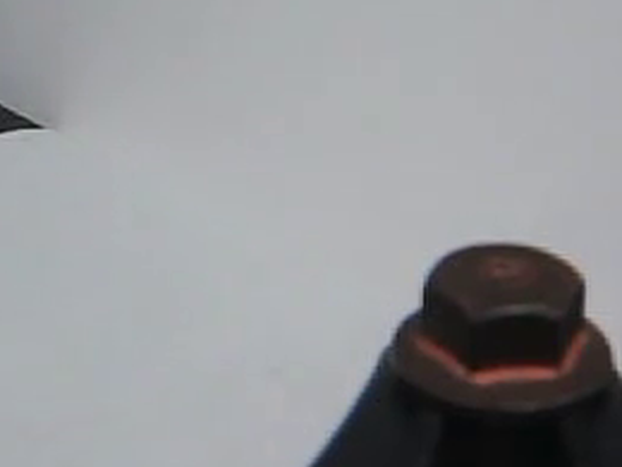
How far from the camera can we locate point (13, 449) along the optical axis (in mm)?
527

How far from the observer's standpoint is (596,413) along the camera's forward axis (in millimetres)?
100

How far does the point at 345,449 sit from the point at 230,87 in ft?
2.271

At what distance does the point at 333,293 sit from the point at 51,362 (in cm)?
21.6

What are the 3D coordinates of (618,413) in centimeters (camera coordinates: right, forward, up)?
(2.6, 10.0, -1.5)

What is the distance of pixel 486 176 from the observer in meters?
0.711

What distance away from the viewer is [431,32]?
0.699 m

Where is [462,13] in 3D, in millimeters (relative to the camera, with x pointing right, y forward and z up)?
(89, 685, 130)

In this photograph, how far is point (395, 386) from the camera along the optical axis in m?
0.106

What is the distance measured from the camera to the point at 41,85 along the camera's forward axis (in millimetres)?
842

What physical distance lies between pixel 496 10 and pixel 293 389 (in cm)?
24.3

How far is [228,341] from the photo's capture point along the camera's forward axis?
0.665 meters

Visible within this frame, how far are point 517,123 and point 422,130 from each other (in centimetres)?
6.3

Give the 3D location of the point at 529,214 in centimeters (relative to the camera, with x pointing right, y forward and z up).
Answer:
(13.1, 70.4, 1.1)

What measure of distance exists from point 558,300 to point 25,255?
61.3cm

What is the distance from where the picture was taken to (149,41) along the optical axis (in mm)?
793

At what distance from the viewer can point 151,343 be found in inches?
25.24
